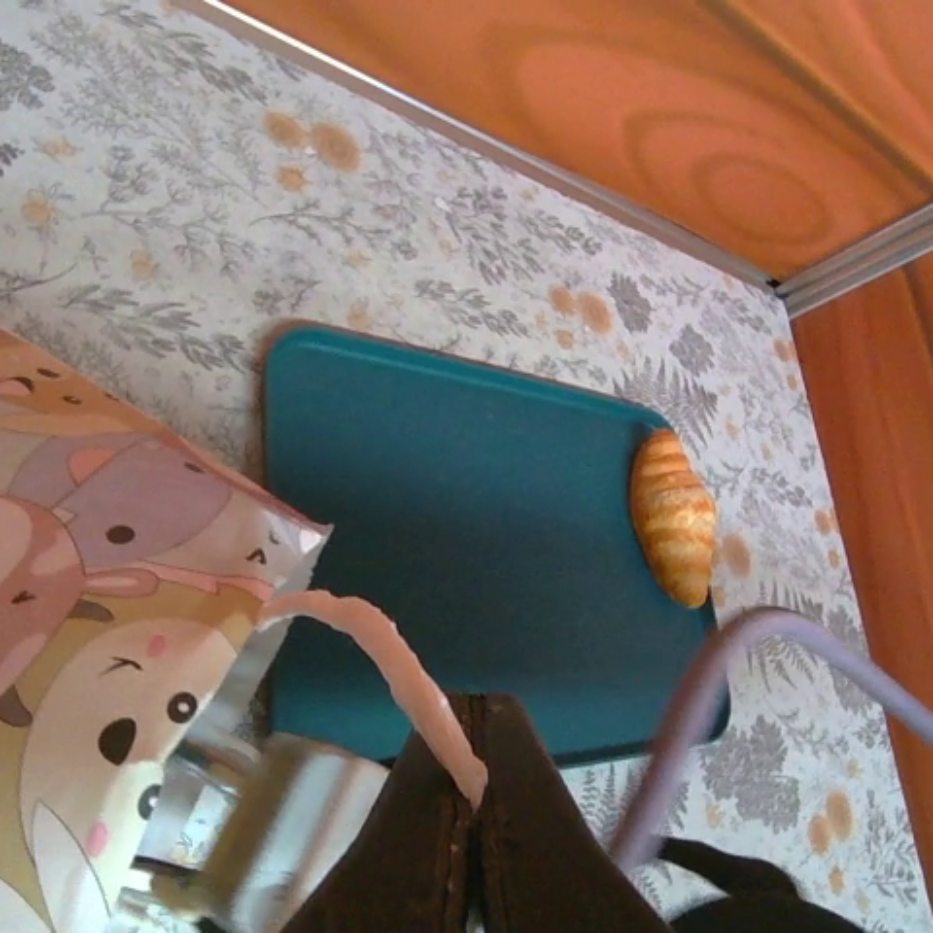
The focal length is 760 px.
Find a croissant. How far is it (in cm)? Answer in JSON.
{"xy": [669, 496], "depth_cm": 57.8}
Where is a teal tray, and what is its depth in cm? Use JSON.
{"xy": [469, 481], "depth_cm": 51.2}
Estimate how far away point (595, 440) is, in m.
0.60
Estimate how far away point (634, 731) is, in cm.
53.0
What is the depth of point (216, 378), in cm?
42.7
